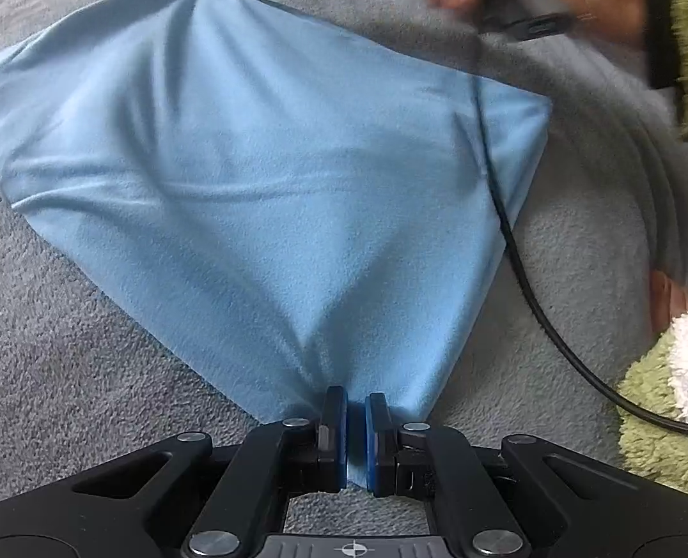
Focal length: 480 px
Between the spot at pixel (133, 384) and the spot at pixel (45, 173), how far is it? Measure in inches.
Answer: 5
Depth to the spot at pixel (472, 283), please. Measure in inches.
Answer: 8
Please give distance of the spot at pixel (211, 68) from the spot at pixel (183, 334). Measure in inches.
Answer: 7
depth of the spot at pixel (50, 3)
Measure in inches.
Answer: 12
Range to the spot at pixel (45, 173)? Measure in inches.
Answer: 8
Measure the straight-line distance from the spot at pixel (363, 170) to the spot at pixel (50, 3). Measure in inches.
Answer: 13
